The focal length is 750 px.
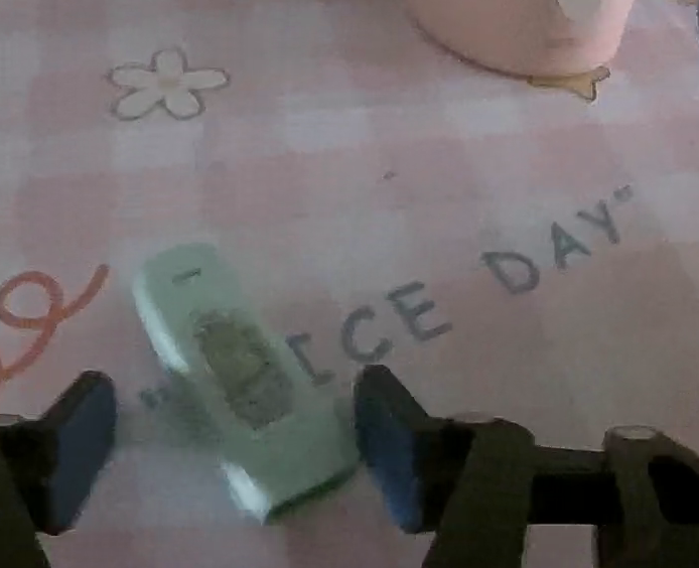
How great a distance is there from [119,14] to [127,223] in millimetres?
103

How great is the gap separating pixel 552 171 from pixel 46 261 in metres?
0.150

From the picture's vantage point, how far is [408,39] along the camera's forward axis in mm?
259

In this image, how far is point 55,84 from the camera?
0.229 meters

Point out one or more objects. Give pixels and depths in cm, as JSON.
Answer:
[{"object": "mint-green correction-tape case", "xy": [243, 383], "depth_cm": 15.2}]

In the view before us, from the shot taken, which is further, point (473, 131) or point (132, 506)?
point (473, 131)

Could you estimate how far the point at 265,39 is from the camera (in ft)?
0.823

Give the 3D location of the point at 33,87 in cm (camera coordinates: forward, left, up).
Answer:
(22.7, 10.4, 6.4)

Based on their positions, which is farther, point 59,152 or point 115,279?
point 59,152

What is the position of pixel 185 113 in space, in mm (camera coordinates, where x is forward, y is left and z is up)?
(226, 50, 53)

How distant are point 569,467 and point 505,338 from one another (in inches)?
3.84

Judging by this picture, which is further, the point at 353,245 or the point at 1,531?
the point at 353,245

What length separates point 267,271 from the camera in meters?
0.193

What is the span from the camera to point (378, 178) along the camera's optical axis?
21.6 centimetres

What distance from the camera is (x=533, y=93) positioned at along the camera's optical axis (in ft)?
0.813

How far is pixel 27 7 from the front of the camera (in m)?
0.254

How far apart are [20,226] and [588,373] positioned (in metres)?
0.156

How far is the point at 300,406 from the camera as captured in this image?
151 mm
